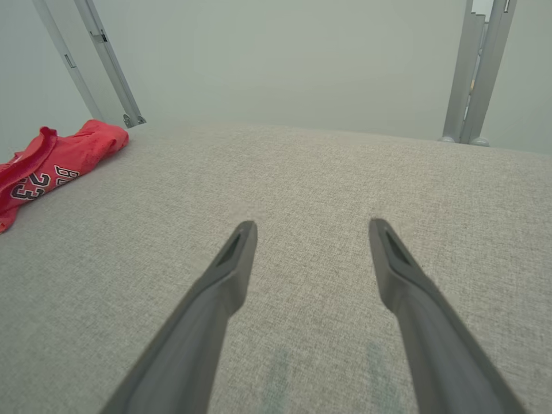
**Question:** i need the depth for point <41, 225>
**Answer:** The depth is 30 cm.

